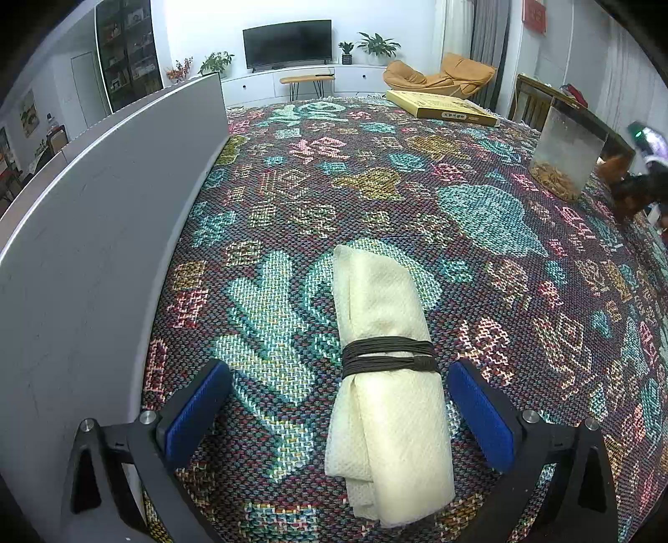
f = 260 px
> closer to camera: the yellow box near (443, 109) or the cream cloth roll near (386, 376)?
The cream cloth roll.
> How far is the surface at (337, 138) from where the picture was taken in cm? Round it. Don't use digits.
Twenty-six centimetres.
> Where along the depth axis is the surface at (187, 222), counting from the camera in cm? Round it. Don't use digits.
Seventeen centimetres.
